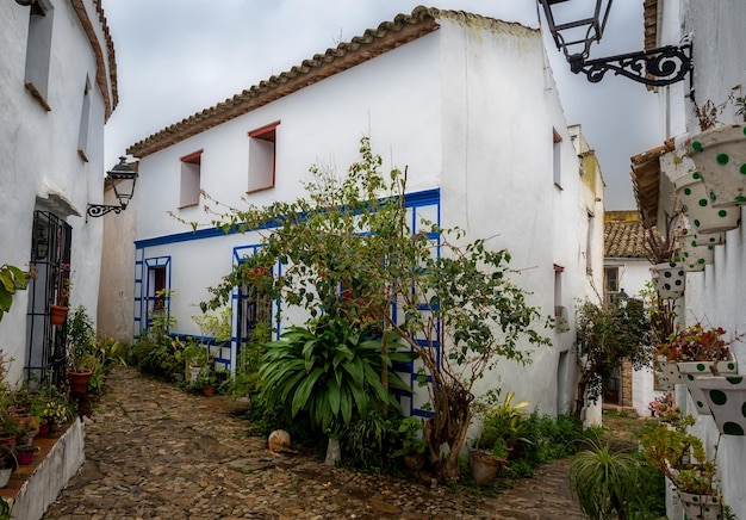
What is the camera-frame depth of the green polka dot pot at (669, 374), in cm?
347.7
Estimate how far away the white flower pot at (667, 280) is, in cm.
424.6
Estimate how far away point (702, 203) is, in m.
2.199
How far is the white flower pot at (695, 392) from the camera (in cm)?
235.5
